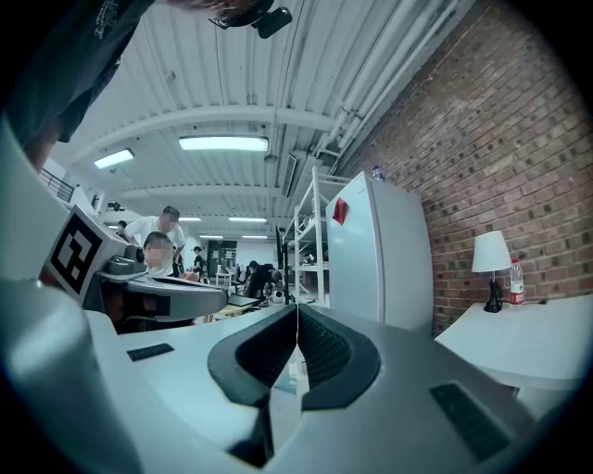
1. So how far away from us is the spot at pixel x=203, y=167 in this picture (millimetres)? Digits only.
2312
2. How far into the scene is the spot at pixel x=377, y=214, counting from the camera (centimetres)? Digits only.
64.1
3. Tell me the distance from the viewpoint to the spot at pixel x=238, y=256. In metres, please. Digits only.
3.756
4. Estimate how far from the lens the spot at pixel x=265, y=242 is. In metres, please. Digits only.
4.036
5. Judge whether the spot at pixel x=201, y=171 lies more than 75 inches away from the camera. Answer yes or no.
Yes
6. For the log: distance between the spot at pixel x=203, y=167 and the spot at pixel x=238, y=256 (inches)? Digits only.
96.1
